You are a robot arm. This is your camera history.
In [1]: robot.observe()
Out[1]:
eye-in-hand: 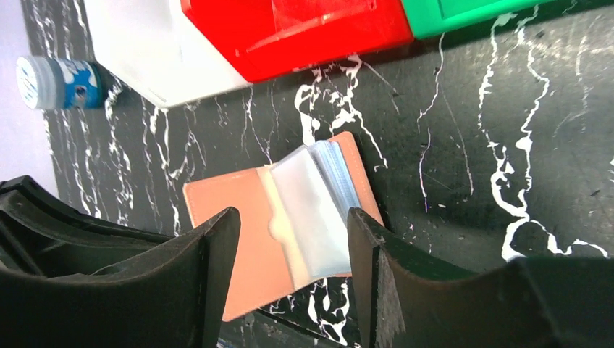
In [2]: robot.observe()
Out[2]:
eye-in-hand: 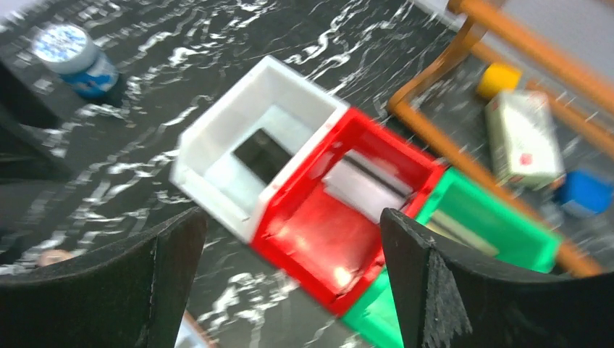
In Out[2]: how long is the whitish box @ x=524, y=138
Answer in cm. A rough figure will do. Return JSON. {"value_cm": 12}
